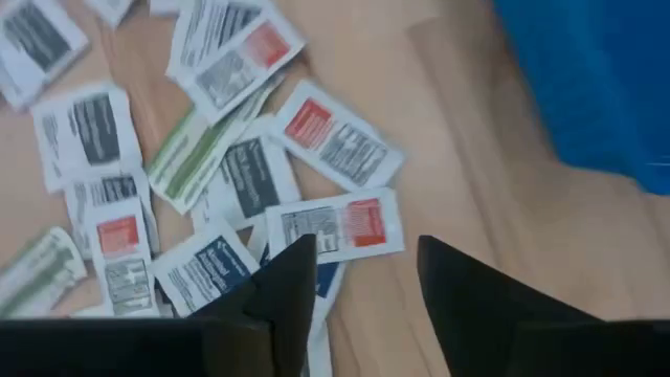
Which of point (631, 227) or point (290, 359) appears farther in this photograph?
point (631, 227)

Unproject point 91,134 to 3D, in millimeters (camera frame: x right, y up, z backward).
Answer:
(-128, 29, -178)

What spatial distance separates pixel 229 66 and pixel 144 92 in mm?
48

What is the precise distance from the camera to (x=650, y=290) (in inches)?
5.81

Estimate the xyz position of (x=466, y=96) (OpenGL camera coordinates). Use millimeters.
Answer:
(63, 44, -161)

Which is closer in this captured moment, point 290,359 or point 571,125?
point 290,359

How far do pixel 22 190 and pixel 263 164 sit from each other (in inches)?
5.26

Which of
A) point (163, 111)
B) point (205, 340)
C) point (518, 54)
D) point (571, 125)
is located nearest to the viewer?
point (205, 340)

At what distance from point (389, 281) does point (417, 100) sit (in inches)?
3.42

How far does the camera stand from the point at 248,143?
0.168 meters

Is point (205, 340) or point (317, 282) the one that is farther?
point (317, 282)

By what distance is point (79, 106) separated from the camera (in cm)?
18.0

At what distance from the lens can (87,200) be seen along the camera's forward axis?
0.176 metres

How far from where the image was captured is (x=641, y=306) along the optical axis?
148 millimetres

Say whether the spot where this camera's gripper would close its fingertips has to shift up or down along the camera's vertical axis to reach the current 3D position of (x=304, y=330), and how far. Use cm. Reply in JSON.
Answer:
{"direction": "down", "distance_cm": 1.8}

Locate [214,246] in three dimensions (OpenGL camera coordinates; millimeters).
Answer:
(-59, -28, -166)

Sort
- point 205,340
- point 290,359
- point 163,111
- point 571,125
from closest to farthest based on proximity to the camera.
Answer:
point 205,340, point 290,359, point 571,125, point 163,111

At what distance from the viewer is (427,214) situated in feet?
0.522

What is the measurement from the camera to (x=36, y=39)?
0.605 ft

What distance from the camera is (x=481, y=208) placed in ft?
0.515

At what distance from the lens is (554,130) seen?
5.77 inches

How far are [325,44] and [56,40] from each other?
14.8 centimetres

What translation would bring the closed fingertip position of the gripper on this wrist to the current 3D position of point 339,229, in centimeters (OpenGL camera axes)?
(-0.8, -0.1, -5.3)

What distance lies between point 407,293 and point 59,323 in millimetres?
142

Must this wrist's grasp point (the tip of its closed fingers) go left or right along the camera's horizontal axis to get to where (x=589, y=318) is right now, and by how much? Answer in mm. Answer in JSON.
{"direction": "right", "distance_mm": 33}

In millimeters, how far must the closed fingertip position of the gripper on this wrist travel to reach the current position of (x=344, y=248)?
53

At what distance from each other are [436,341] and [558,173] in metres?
0.095
